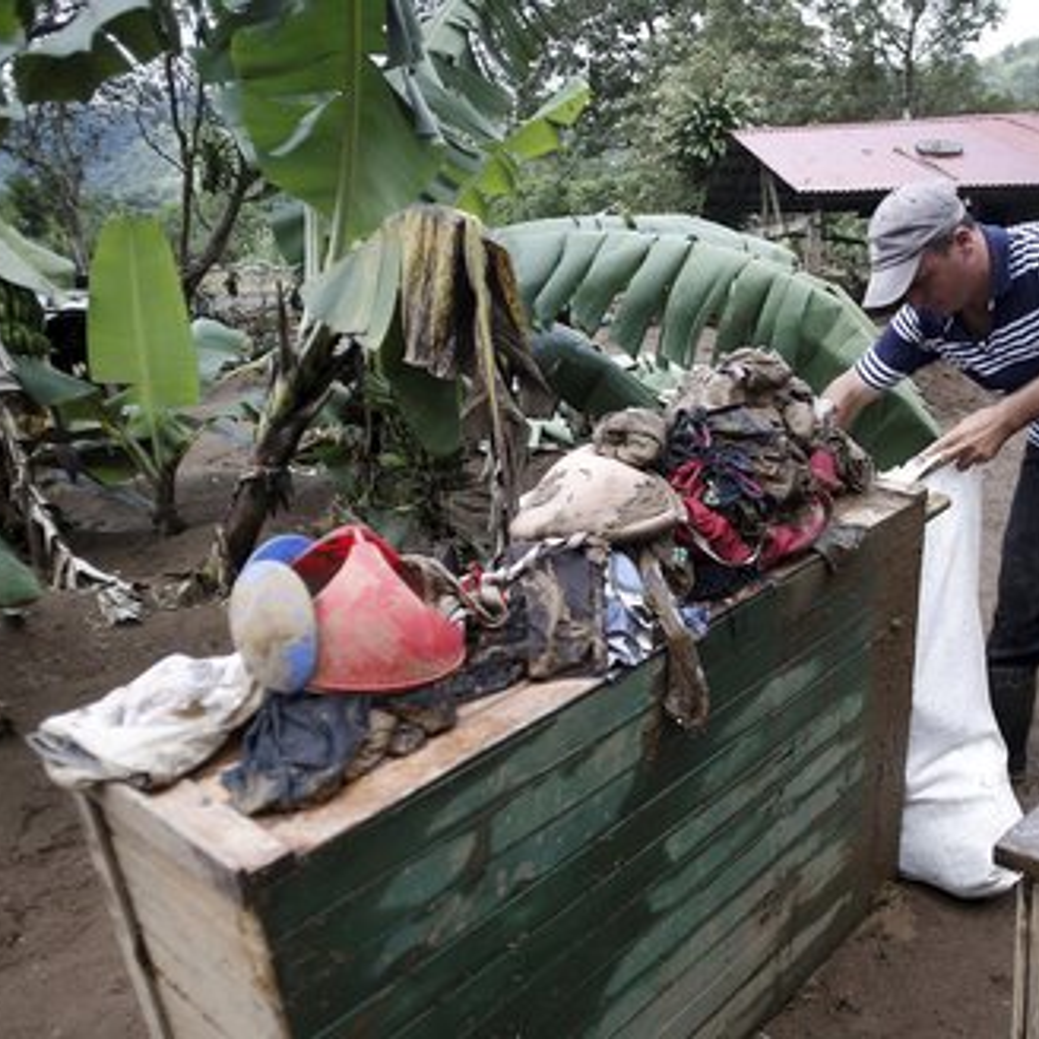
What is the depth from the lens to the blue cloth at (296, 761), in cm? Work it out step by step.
Edges: (229, 801), (370, 700)
Actual size parallel to the image plane ≈ 25.3 cm
Size in pixels = √((370 - 229)² + (801 - 700)²) = 173 px
Focal length ≈ 1000 px
Distance from the camera = focal length · actual size / size in pixels = 1000 · 25.3 / 173 = 146.2 cm
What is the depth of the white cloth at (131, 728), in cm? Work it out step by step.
Edges: (51, 781), (253, 677)
Actual size parallel to the image plane ≈ 34.6 cm
Size in pixels = √((253 - 51)² + (781 - 677)²) = 227 px
Distance from the camera = focal length · actual size / size in pixels = 1000 · 34.6 / 227 = 152.4 cm
